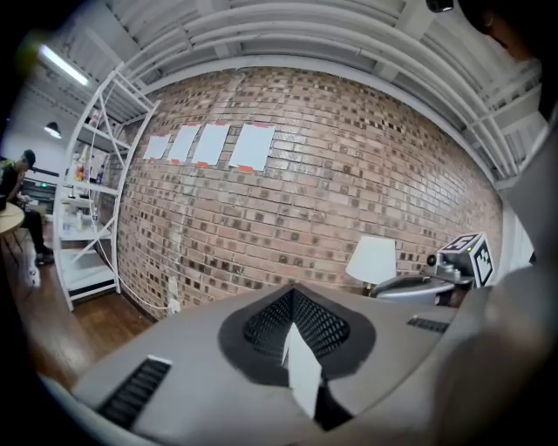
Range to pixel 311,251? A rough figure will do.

653 millimeters.

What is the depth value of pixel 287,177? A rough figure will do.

675 millimeters.

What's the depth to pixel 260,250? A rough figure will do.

656 millimeters.

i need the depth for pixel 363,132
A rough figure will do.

684 millimeters.

